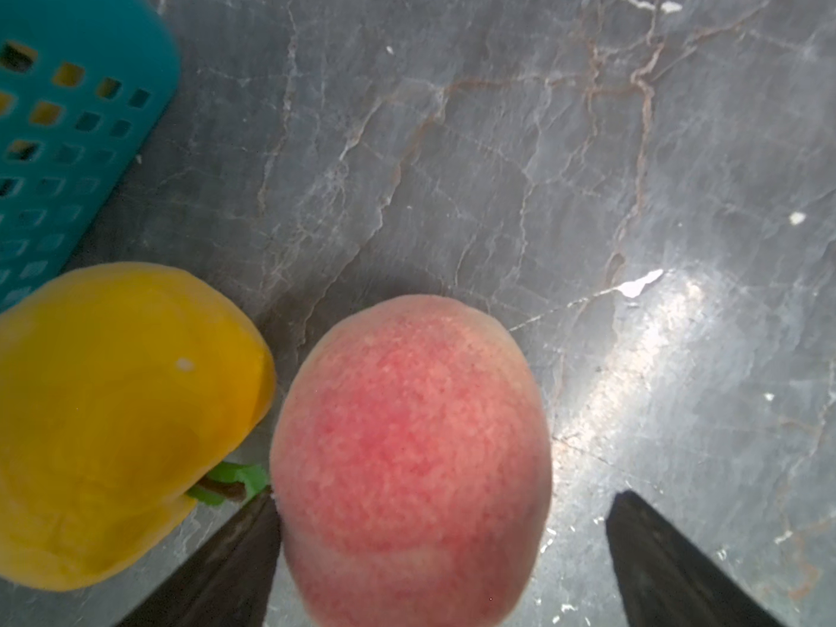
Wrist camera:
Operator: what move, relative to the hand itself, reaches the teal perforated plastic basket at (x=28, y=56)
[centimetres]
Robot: Left 8.8 centimetres, then up 9.0 centimetres, then forward 3.3 centimetres
